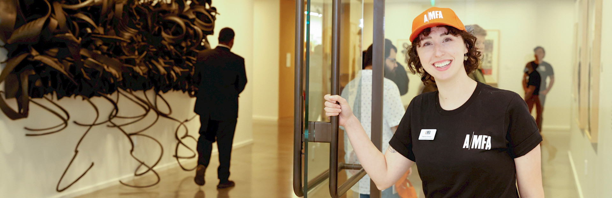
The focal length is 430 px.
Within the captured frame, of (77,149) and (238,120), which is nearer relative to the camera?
(77,149)

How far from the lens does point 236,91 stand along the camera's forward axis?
14.1 ft

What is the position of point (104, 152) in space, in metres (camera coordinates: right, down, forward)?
(-2.01, 0.53, 4.30)

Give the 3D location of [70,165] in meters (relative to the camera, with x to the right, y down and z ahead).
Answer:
(-2.13, 0.60, 3.91)

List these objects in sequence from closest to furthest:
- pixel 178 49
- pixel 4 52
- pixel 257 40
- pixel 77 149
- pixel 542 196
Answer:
pixel 542 196, pixel 4 52, pixel 77 149, pixel 178 49, pixel 257 40

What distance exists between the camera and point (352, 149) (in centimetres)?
229

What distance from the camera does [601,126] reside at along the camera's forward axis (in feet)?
6.02

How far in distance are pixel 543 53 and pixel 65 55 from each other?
11.3 feet

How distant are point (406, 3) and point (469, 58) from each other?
25.4 inches

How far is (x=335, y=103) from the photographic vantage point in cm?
129

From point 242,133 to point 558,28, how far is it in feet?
18.6

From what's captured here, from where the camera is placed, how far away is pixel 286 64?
35.5 ft

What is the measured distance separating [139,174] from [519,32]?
4.09 m

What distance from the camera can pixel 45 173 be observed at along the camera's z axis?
3.67m

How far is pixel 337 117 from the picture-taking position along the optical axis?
1312 mm

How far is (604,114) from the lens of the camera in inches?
71.0

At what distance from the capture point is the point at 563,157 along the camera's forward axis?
5.83ft

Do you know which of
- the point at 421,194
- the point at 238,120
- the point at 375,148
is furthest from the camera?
the point at 238,120

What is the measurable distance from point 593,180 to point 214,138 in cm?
343

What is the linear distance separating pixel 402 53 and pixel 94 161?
3.51 m

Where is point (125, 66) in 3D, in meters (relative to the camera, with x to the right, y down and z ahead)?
(-1.74, -0.31, 4.16)

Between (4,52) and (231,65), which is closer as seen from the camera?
(4,52)

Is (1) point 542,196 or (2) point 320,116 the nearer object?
(1) point 542,196
